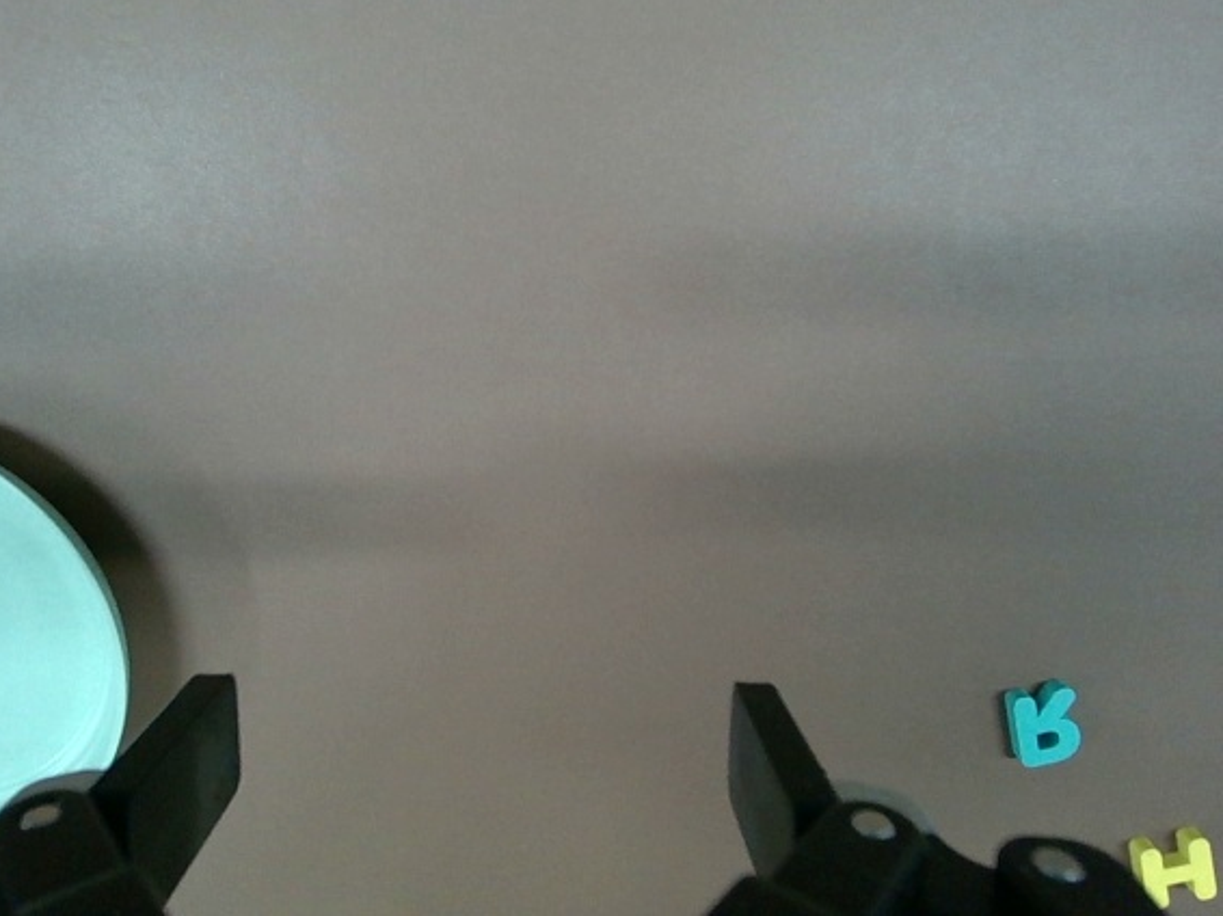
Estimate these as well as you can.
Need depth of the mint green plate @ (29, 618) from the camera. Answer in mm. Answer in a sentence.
Along the camera's viewing axis, the mint green plate @ (29, 618) is 350 mm out.
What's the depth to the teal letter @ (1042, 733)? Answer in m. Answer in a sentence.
Looking through the camera, the teal letter @ (1042, 733) is about 0.356 m away.
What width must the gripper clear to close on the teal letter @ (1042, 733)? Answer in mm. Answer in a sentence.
Side to side, the width of the teal letter @ (1042, 733) is about 26 mm.
